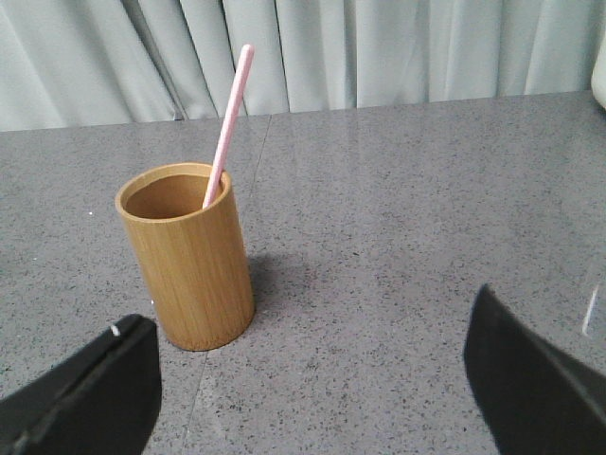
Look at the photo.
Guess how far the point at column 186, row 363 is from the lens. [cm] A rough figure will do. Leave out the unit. 37
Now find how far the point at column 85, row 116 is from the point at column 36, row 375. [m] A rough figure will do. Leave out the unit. 0.53
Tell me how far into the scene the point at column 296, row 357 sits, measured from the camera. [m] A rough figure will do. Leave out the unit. 0.36
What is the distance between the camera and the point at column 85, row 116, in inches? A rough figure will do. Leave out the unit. 31
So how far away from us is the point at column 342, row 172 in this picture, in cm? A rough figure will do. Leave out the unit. 59
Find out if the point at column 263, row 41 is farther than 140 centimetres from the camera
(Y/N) N
